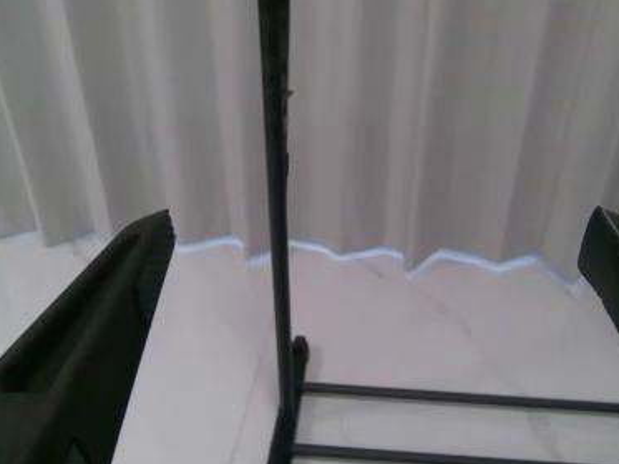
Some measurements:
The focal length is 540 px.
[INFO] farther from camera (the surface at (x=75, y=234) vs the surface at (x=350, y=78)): the surface at (x=75, y=234)
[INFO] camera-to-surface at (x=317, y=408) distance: 0.98 m
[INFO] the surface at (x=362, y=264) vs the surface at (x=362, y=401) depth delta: 0.41 m
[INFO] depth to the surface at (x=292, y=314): 1.23 m
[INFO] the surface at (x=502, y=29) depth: 1.13 m
